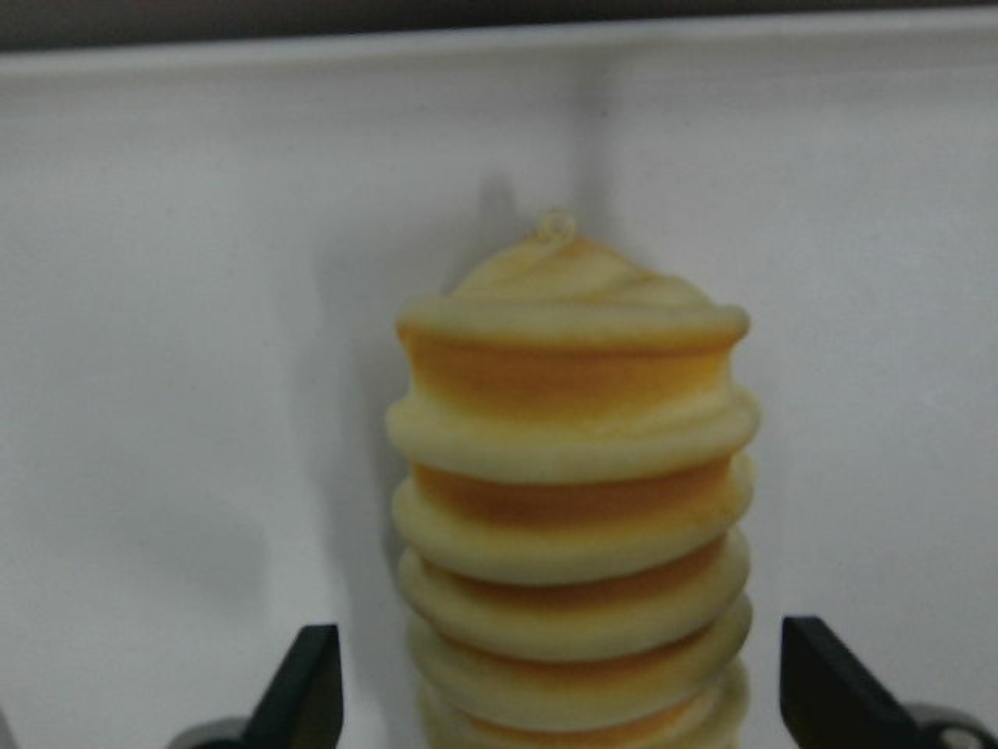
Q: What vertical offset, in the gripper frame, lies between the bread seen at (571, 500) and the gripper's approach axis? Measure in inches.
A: Up by 1.8 in.
